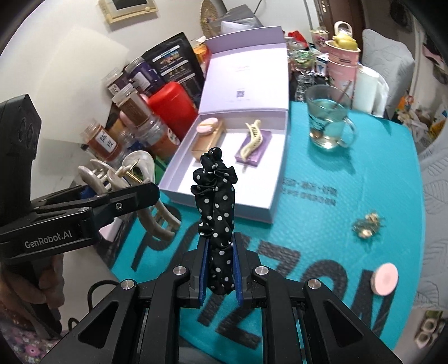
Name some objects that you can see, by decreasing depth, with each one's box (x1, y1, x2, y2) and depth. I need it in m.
- spice jar: [119, 128, 144, 152]; 0.401 m
- red container: [147, 81, 198, 141]; 0.369 m
- spice jar: [113, 85, 180, 162]; 0.365 m
- spice jar: [125, 57, 165, 96]; 0.353 m
- white gift box: [159, 27, 289, 223]; 0.345 m
- purple box: [235, 130, 272, 167]; 0.327 m
- cream banana hair clip: [240, 120, 263, 162]; 0.322 m
- spice jar: [103, 68, 129, 95]; 0.317 m
- spice jar: [81, 121, 126, 165]; 0.311 m
- round pink container: [328, 60, 358, 98]; 0.264 m
- glass mug: [306, 85, 357, 150]; 0.256 m
- cream banana hair clip: [107, 151, 181, 241]; 0.150 m
- cream banana hair clip: [78, 159, 116, 195]; 0.133 m

